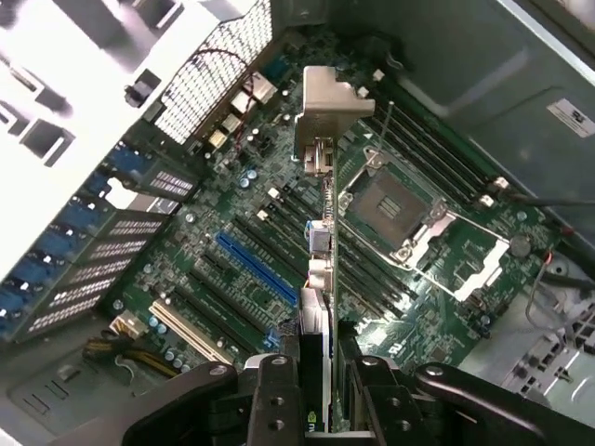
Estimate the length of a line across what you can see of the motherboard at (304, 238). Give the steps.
Actual size ≈ 30.1 cm
Endpoints: (192, 148), (459, 363)
Size in pixels = sqrt((459 - 192)^2 + (363 - 148)^2) = 343 px
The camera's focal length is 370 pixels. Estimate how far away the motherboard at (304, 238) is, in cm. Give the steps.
Depth = focal length * actual size / size in pixels = 370 * 30.1 / 343 = 32.5 cm
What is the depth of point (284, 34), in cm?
29.9
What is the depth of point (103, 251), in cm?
24.5
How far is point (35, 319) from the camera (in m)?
0.226
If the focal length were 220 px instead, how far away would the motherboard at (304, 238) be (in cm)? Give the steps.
Depth = focal length * actual size / size in pixels = 220 * 30.1 / 343 = 19.3 cm
